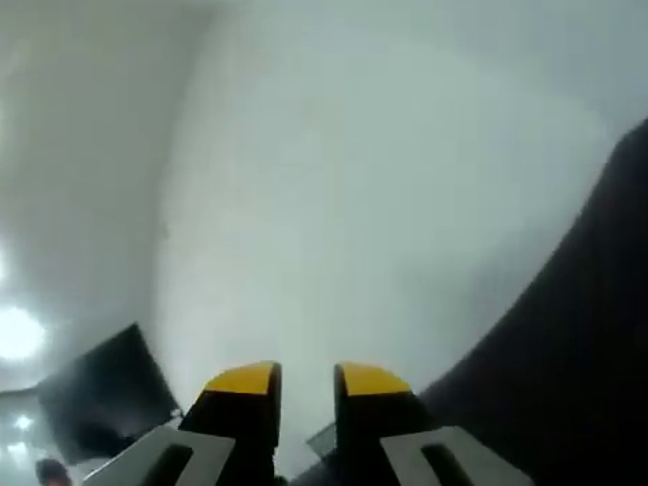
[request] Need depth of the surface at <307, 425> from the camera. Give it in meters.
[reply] 0.975 meters
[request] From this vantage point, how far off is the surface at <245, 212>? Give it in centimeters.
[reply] 100.7 centimeters
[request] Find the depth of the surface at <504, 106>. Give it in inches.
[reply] 17.5 inches
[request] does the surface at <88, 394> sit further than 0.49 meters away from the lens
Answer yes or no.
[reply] Yes
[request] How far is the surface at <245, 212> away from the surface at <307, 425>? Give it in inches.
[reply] 33.6 inches
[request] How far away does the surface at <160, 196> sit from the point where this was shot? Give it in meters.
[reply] 1.504 meters
